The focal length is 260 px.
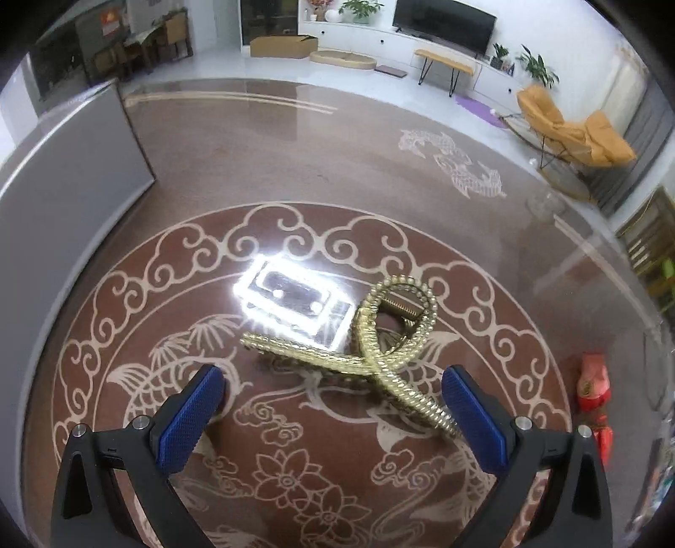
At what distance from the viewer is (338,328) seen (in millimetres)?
131

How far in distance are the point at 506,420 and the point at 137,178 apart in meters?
0.256

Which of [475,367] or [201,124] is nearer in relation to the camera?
[475,367]

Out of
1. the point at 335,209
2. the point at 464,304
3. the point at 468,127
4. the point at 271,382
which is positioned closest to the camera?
the point at 271,382

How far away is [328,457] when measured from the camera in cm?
10.3

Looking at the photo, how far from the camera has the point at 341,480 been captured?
0.098 metres

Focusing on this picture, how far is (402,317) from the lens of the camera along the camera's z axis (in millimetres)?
130

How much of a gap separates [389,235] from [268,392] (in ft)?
0.377

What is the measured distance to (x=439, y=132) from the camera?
0.232m

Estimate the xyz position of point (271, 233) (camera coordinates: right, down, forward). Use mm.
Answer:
(-36, -36, 153)

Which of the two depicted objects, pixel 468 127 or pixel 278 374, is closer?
pixel 278 374

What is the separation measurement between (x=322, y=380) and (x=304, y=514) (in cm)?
7.1

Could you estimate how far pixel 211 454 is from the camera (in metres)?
0.098

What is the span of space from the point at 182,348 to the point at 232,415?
45 millimetres

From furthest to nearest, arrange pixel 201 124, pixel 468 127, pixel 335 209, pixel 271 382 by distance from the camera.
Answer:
1. pixel 468 127
2. pixel 201 124
3. pixel 335 209
4. pixel 271 382

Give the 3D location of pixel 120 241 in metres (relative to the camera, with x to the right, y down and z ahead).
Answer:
(-0.159, -0.039, 0.146)

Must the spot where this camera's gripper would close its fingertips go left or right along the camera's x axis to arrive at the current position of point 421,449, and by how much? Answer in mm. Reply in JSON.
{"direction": "right", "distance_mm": 45}

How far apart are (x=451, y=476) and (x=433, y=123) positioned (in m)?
0.333

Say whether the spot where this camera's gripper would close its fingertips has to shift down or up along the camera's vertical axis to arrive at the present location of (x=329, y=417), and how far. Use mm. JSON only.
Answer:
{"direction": "down", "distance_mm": 24}

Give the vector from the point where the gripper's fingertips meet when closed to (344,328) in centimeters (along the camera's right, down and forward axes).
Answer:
(0.7, -1.6, 0.0)

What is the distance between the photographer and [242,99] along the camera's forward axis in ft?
0.799

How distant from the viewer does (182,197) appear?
0.165 metres

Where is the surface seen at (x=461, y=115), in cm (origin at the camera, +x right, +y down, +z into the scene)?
(93.7, -126.7, 136.7)

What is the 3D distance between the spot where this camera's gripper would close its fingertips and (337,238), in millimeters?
71

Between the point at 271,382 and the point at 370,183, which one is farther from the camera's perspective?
the point at 370,183

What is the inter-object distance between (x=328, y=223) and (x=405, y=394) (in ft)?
0.360

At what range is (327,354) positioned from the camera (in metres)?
0.109
